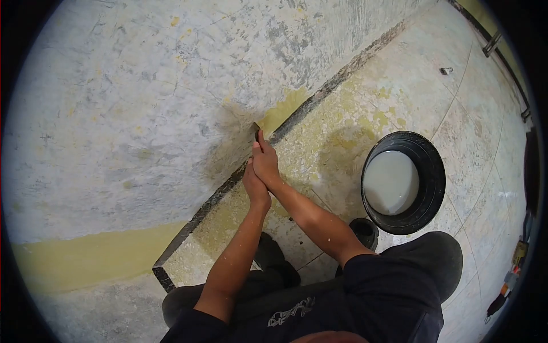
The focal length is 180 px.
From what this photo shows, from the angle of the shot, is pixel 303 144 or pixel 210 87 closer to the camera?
pixel 210 87

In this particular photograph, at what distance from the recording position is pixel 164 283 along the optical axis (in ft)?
2.707

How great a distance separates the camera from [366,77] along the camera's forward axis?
55.1cm

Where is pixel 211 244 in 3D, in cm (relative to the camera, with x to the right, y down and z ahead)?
(-28.0, 34.7, 75.5)

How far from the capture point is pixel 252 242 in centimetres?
37.7

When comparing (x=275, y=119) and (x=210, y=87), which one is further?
(x=275, y=119)

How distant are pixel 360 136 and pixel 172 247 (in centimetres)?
105.3

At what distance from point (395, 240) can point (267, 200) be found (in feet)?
1.638

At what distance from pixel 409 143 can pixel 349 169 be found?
24.9 centimetres

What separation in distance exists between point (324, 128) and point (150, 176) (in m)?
0.564

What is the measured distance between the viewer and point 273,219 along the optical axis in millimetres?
652

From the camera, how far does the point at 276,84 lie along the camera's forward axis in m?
0.374

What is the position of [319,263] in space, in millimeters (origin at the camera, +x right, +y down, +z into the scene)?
(184, 345, 579)

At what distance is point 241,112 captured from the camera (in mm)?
384

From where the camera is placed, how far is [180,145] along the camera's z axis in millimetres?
332

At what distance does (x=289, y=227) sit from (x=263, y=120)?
0.393 meters

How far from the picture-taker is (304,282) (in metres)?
0.586

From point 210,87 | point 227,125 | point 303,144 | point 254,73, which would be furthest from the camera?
point 303,144

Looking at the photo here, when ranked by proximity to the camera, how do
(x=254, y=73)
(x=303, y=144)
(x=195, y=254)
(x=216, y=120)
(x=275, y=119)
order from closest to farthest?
1. (x=254, y=73)
2. (x=216, y=120)
3. (x=275, y=119)
4. (x=303, y=144)
5. (x=195, y=254)

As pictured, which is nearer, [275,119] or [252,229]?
[252,229]

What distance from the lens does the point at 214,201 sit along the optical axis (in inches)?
27.32

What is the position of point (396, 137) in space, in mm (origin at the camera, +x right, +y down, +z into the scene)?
(301, -82, 332)

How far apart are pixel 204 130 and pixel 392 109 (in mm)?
637
